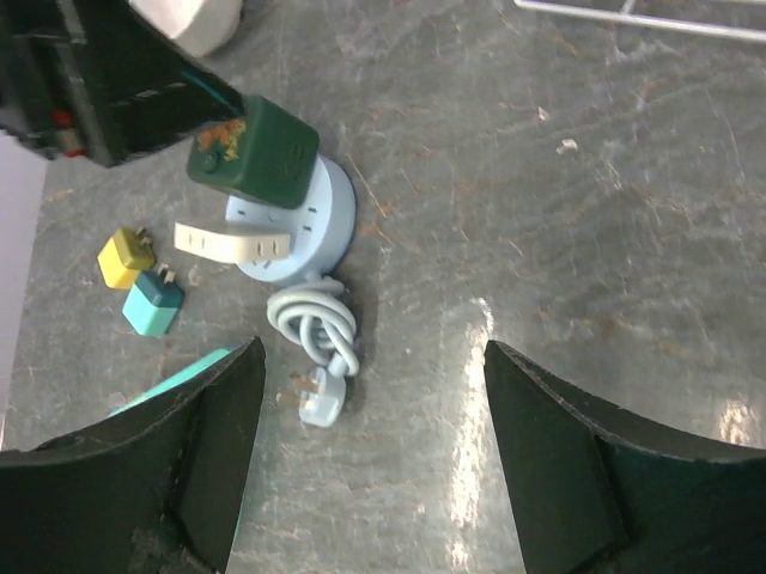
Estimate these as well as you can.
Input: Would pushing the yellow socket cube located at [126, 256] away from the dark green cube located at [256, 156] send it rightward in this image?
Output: no
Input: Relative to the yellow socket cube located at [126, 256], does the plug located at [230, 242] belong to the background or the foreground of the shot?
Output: the foreground
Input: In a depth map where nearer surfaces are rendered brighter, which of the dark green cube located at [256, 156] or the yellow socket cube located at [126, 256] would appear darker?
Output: the yellow socket cube
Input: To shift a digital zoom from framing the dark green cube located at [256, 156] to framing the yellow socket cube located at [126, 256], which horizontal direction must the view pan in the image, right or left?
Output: left
